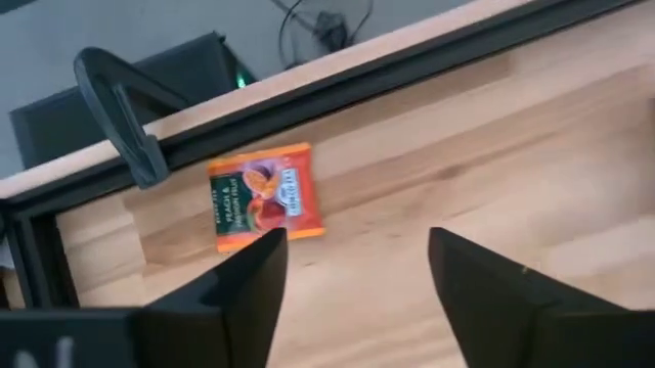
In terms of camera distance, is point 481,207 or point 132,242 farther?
point 132,242

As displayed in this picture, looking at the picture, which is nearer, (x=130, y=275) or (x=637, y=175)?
(x=637, y=175)

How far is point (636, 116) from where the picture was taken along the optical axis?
0.212 metres

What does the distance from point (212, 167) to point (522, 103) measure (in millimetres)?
218

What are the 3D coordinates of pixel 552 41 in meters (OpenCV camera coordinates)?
(0.148, -0.098, 0.219)

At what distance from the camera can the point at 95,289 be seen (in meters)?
0.242

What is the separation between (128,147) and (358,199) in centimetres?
15.0

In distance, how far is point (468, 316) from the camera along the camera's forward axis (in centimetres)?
8.1

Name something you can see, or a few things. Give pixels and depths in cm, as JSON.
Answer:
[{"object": "black frame rail", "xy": [430, 51], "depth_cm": 21.3}]

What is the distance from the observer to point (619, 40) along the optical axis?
0.215m

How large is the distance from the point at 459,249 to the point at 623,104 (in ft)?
0.704

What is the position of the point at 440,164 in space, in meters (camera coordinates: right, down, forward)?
(0.074, -0.016, 0.223)

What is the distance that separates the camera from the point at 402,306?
0.725 ft

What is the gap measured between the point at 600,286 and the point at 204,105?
28.7 cm

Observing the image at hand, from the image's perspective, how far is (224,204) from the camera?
23.5 cm

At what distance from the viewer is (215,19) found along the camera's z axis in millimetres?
1125

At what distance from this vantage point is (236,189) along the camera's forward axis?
23.5 centimetres

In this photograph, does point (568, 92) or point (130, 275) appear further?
point (130, 275)
